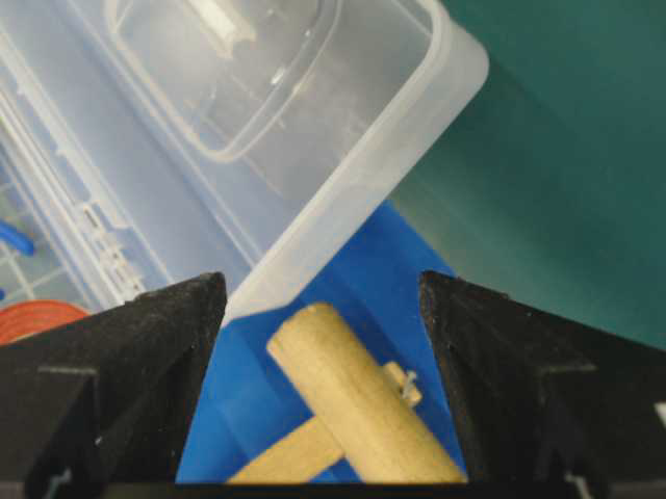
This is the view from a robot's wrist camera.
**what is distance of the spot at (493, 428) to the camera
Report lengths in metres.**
0.121

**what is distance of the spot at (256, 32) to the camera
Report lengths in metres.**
0.377

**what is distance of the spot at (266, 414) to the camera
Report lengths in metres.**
0.358

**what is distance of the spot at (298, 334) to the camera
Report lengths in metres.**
0.344

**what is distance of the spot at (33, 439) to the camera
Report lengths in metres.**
0.078

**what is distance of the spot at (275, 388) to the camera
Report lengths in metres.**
0.365

